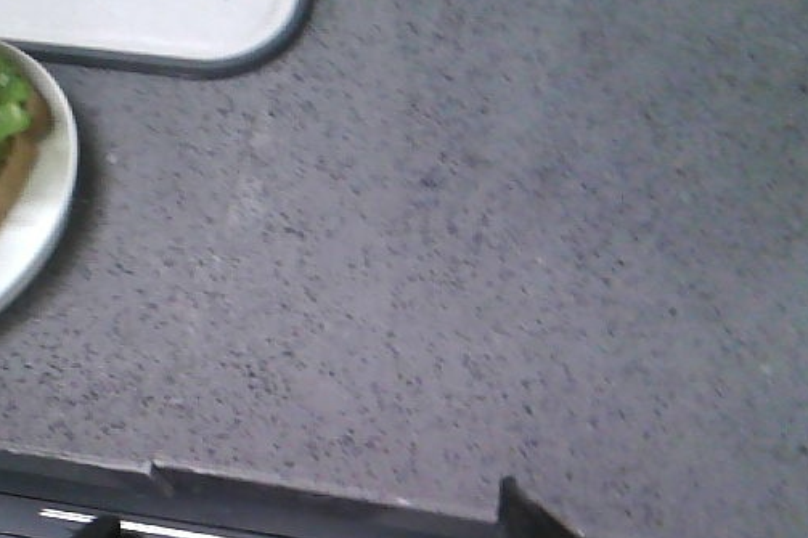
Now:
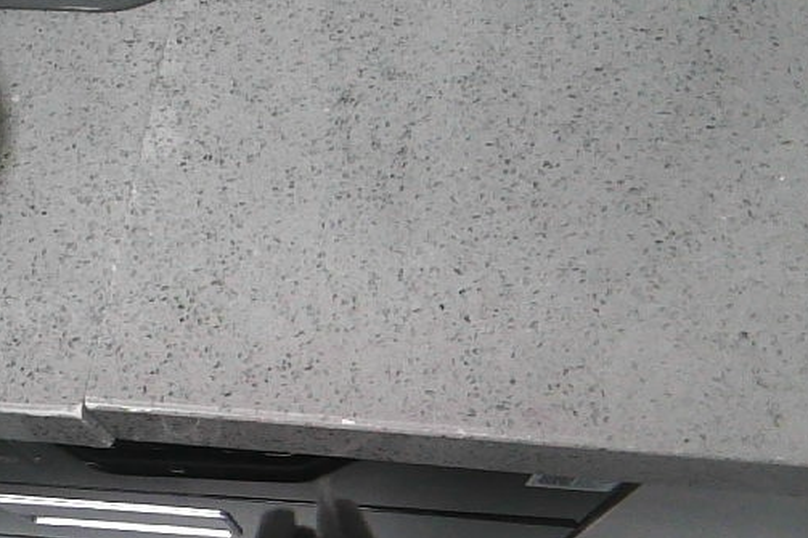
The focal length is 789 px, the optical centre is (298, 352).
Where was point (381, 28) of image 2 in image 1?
[467, 114]
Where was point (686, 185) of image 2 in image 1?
[758, 295]
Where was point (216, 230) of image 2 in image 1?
[290, 302]
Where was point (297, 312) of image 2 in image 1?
[363, 389]
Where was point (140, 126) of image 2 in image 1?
[227, 194]
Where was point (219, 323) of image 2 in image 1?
[287, 394]
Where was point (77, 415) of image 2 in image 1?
[146, 471]
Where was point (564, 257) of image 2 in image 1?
[629, 357]
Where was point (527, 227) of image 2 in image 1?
[595, 324]
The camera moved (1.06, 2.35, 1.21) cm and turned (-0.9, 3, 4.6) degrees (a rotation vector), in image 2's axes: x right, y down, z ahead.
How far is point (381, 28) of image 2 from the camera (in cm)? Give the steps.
Same point in image 1: (467, 114)
Lens distortion: small
Without the rotation = (467, 114) rotated by (0.9, -3, -4.6) degrees = (405, 92)
Parallax in y = 92 - 28 = 64 px
Pixels from centre = 92 - 352 = -260 px
Depth = (focal length * move down - pixels from centre * move ahead) / parallax = (789 * 2.35 - (-260) * 1.21) / 64 = (1854.15 - (-314.6)) / 64 = 2168.75 / 64 = 33.9 cm
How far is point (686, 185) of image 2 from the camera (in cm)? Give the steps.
Same point in image 1: (758, 295)
Lens distortion: small
Without the rotation = (758, 295) rotated by (0.9, -3, -4.6) degrees = (699, 250)
Parallax in y = 250 - 185 = 65 px
Pixels from centre = 250 - 352 = -102 px
Depth = (focal length * move down - pixels from centre * move ahead) / parallax = (789 * 2.35 - (-102) * 1.21) / 65 = (1854.15 - (-123.42)) / 65 = 1977.57 / 65 = 30.4 cm
